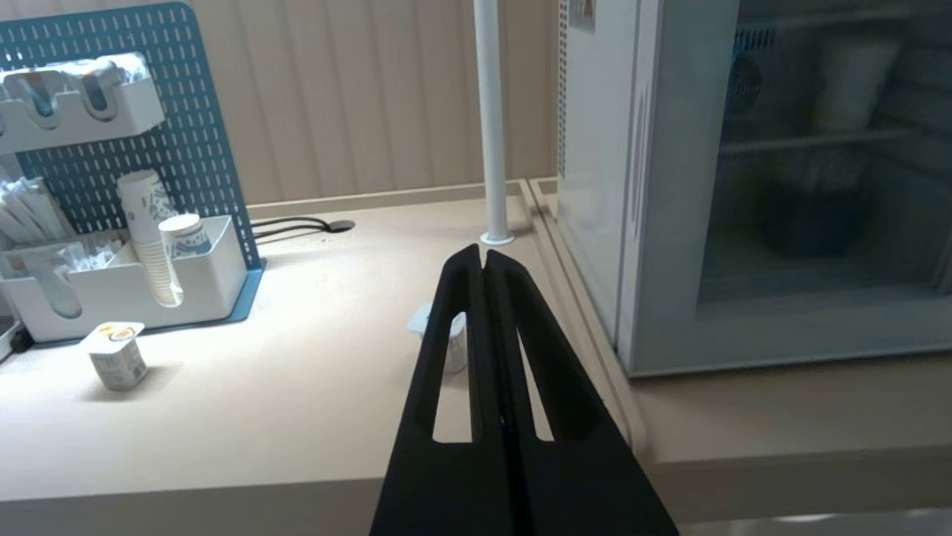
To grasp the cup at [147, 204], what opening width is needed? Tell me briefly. Just about 0.061 m.
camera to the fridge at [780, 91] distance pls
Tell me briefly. Its depth is about 0.605 m.
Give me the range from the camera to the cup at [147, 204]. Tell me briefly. I'd estimate 0.783 m.
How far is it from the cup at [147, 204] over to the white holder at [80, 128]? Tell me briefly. 0.120 m
